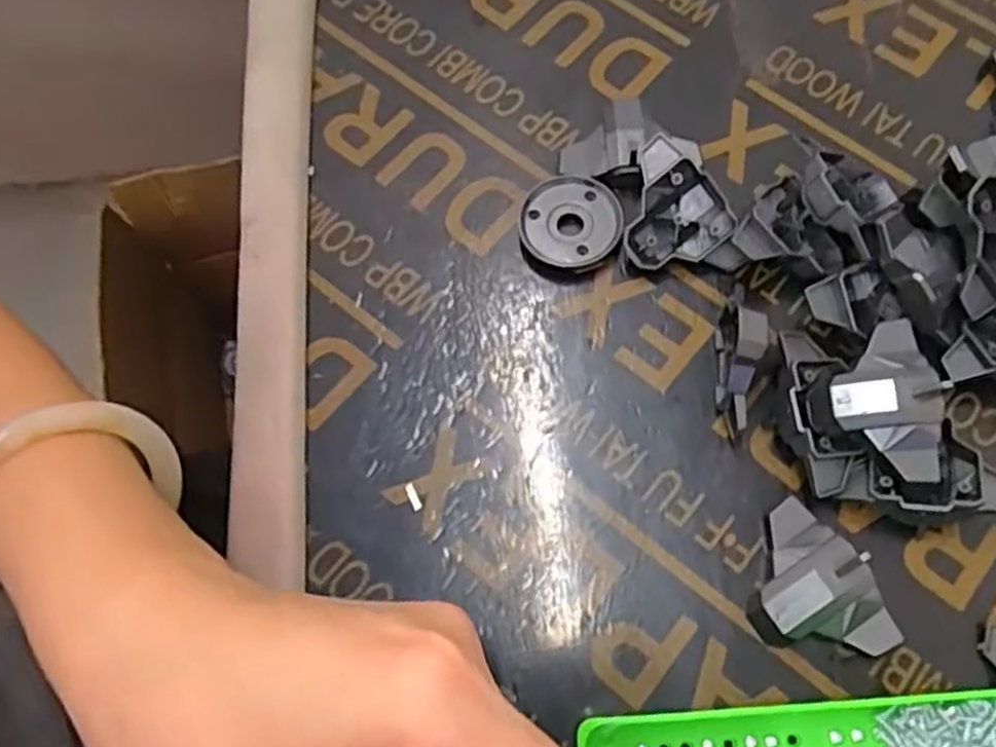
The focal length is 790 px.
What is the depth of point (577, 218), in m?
0.33
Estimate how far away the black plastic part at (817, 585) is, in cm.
27.6
